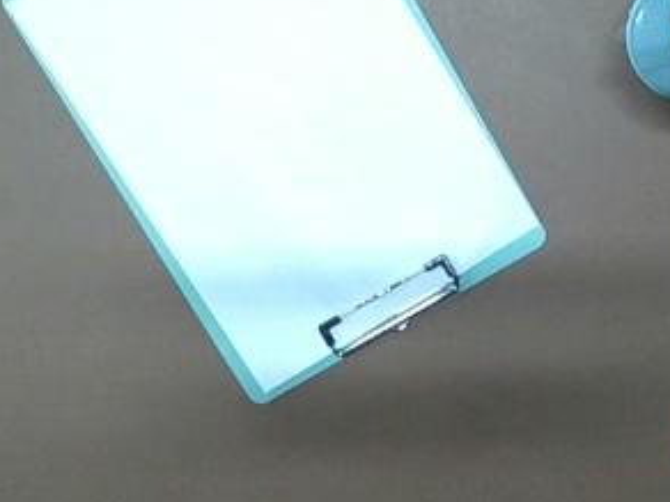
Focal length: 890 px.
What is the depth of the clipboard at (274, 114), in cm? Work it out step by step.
Real size ≈ 22.3 cm
Edges: (128, 206), (426, 20)
Size in the image = √((426 − 128)² + (206 − 20)²) = 351 px
Distance = focal length × real size / size in the image = 890 × 22.3 / 351 = 56.5 cm
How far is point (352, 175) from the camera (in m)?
0.565
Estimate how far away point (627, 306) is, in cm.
57.8
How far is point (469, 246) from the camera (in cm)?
57.1
